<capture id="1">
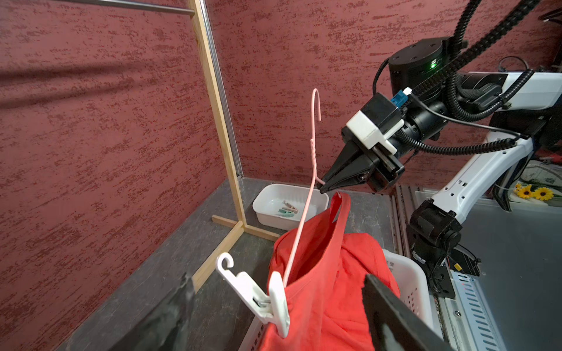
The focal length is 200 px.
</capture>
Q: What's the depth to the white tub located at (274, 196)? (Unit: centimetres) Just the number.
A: 77.3
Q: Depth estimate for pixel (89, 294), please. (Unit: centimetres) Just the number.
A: 50.0
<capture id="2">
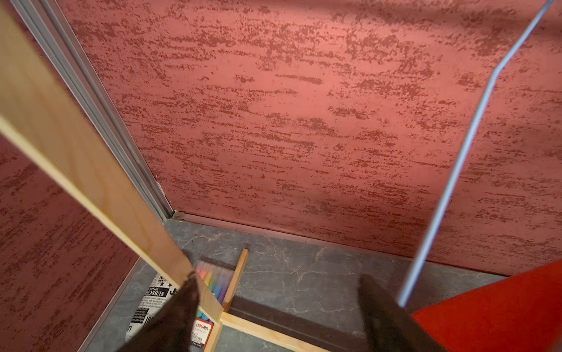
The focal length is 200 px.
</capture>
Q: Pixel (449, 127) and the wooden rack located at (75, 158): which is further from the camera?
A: pixel (449, 127)
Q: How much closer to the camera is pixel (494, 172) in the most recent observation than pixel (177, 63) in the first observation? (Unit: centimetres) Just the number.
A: 36.7
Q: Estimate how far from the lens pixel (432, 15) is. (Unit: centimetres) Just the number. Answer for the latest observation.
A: 20.3
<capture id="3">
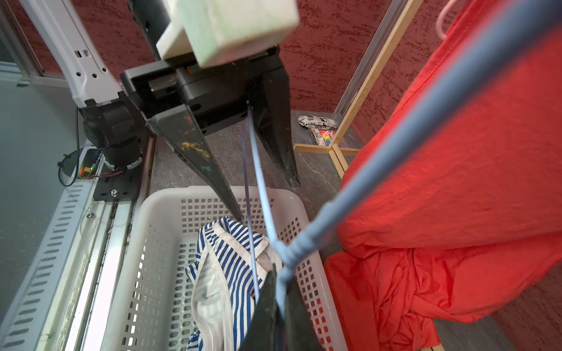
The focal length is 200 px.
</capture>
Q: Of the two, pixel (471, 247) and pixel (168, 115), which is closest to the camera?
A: pixel (168, 115)
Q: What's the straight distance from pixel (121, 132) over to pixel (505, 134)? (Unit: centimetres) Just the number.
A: 52.7
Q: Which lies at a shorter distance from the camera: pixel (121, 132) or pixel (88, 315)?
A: pixel (88, 315)
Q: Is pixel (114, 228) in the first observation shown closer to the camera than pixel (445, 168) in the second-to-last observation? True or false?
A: false
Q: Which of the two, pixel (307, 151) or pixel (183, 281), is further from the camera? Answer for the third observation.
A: pixel (307, 151)
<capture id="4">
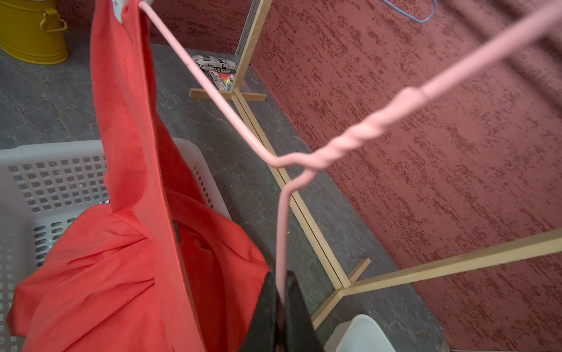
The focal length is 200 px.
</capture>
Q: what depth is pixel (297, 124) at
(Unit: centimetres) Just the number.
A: 75.5
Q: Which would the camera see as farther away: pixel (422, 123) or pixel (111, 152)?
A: pixel (422, 123)
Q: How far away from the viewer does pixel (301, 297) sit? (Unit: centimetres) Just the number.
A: 7.8
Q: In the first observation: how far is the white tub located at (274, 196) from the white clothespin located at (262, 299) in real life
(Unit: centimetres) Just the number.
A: 63.5
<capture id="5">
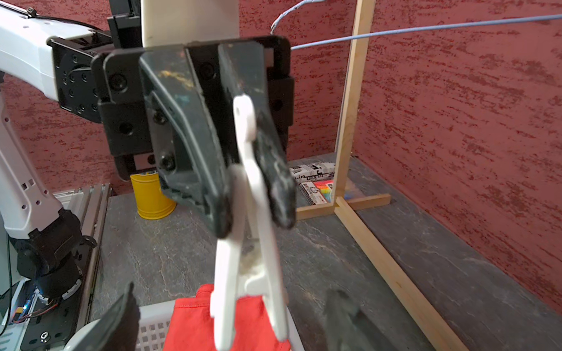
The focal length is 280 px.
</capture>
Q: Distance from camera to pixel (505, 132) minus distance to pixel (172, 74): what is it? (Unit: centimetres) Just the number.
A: 46.3
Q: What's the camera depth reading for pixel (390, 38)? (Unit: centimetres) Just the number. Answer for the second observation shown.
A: 22.1
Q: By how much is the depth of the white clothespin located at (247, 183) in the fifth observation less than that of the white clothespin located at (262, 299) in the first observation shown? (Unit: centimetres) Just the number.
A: 5.6
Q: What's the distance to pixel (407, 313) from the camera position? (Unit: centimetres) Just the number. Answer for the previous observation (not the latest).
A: 52.5
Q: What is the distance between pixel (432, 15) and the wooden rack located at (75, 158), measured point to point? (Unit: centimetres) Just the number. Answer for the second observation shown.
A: 31.6
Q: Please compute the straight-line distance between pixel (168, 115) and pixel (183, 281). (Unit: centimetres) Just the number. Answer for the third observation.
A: 31.0
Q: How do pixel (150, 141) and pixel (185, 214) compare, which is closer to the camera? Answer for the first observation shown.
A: pixel (150, 141)
